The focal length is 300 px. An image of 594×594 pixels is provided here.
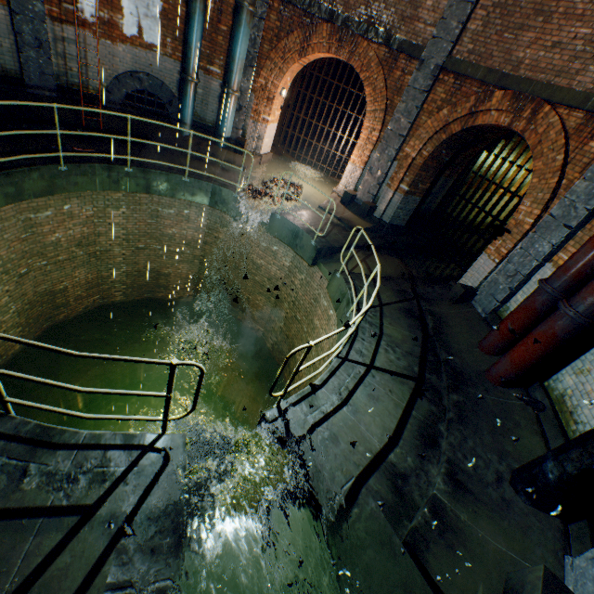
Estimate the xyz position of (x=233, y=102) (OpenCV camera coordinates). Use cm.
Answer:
(-213, -651, 995)

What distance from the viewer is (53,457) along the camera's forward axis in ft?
9.05

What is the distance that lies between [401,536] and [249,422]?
11.3 meters

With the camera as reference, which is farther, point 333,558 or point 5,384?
point 5,384

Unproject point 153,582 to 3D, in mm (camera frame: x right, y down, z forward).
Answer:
(-1171, 2331, 2426)

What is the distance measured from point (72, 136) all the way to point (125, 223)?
2425 millimetres

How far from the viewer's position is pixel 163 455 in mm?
3127

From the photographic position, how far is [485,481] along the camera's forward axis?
399 cm

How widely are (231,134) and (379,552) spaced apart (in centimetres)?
1196

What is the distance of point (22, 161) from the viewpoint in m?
6.22

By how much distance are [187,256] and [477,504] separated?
9970mm

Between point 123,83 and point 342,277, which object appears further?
point 123,83

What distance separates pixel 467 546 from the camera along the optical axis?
10.7ft

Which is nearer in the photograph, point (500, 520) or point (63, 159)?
point (500, 520)

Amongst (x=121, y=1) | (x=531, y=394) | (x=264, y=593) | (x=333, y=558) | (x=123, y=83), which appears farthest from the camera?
(x=123, y=83)

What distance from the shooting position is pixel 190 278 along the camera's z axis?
1113 cm

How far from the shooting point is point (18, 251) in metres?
7.04

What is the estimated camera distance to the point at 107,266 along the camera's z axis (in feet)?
31.1

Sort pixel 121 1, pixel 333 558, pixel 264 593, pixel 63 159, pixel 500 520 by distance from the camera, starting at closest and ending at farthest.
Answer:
pixel 264 593 → pixel 333 558 → pixel 500 520 → pixel 63 159 → pixel 121 1

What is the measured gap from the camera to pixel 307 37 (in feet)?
29.9

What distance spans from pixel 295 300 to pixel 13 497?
7698 millimetres

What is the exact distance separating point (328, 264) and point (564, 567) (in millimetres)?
6764

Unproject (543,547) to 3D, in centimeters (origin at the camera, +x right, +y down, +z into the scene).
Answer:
(276, 280, 332)
